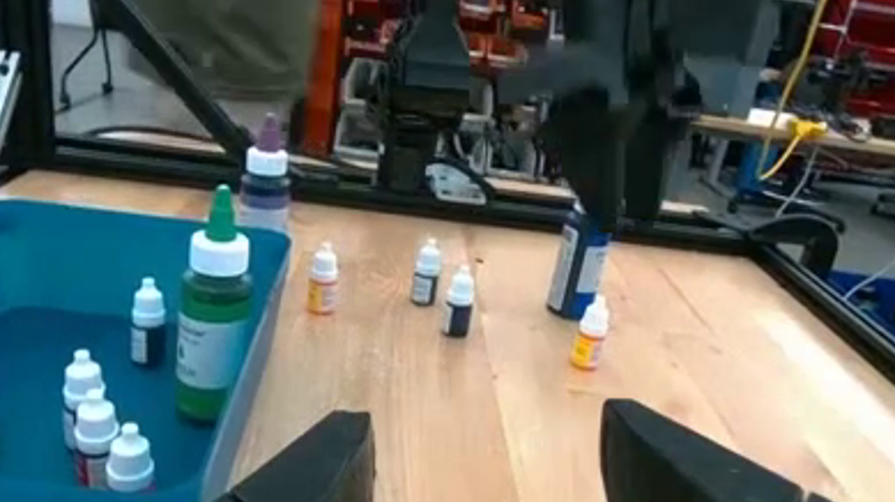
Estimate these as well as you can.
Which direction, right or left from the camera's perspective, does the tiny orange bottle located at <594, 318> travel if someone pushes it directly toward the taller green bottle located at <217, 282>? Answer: left
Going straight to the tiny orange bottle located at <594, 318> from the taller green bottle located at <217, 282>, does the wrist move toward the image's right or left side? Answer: right
